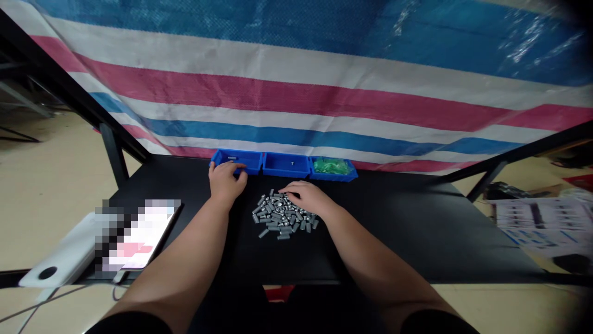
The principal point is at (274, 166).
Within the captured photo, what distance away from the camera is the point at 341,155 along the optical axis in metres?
0.482

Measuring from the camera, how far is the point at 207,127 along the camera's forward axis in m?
0.374

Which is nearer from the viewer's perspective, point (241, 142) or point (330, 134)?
point (330, 134)

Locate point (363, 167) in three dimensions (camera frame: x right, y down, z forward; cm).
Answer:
(33.1, 0.3, 53.7)

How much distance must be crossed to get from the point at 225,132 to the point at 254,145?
0.096 meters

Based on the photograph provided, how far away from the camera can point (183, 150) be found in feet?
1.588

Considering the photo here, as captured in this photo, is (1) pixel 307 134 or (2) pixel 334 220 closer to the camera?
(2) pixel 334 220

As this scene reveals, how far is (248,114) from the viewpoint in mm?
327

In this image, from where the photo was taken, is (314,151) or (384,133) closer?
(384,133)

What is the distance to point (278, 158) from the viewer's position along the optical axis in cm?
49.9

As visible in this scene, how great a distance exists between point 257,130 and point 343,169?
30.4 centimetres

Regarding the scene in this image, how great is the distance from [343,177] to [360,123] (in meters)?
0.212

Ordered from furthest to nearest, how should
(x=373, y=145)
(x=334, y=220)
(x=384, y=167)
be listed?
(x=384, y=167), (x=373, y=145), (x=334, y=220)

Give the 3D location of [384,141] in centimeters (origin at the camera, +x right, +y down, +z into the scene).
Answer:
(31.2, -9.5, 40.9)

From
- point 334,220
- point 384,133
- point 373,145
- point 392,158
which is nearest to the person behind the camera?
point 334,220

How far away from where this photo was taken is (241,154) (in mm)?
489

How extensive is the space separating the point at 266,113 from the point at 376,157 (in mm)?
412

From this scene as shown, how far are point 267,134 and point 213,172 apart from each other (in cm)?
19.6

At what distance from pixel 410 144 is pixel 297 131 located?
33.5 centimetres

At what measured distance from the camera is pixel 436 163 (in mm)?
572

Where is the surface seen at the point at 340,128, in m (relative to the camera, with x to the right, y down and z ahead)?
(0.166, -0.128, 0.367)

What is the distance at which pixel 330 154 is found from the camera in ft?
1.572

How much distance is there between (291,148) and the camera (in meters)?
0.452
